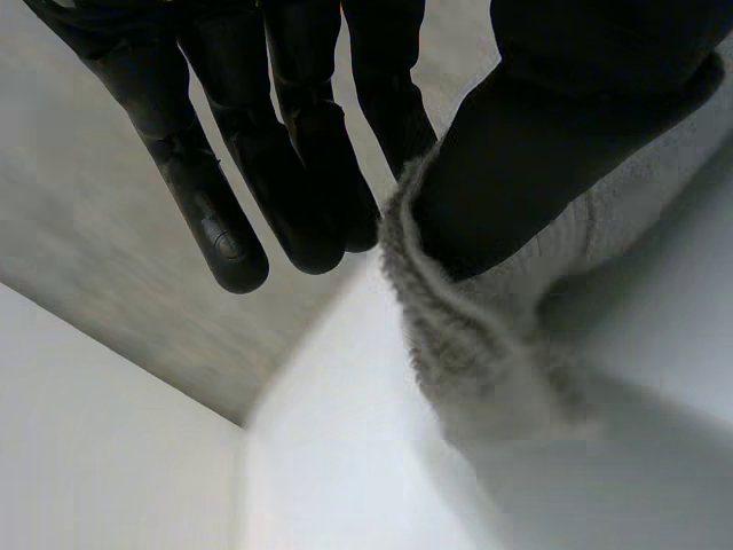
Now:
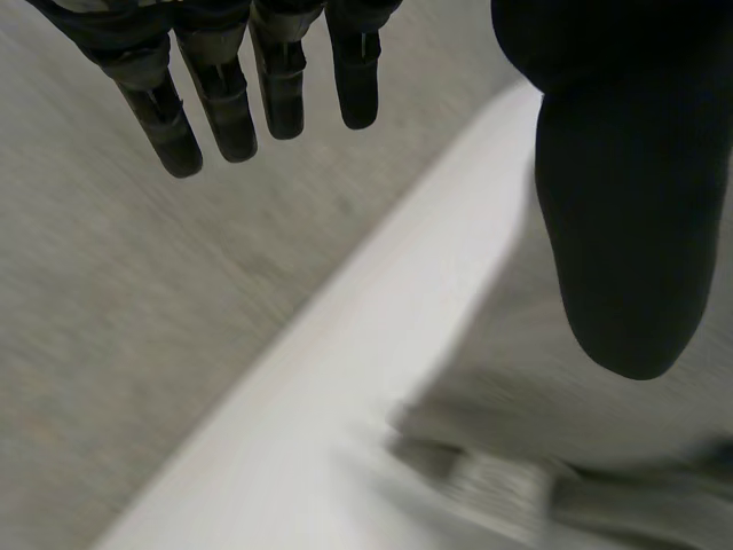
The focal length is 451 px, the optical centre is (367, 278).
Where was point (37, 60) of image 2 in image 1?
out of view
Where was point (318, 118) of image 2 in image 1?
out of view
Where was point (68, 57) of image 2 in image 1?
out of view
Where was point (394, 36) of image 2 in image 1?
out of view
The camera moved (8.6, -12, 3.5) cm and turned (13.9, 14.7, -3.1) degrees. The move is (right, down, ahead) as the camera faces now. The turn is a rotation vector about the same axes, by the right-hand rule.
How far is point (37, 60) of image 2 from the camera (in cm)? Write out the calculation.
In image 1: out of view, so can't triangulate
Depth: about 56.7 cm
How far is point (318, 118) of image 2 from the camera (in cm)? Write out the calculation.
In image 1: out of view, so can't triangulate
Depth: about 75.1 cm
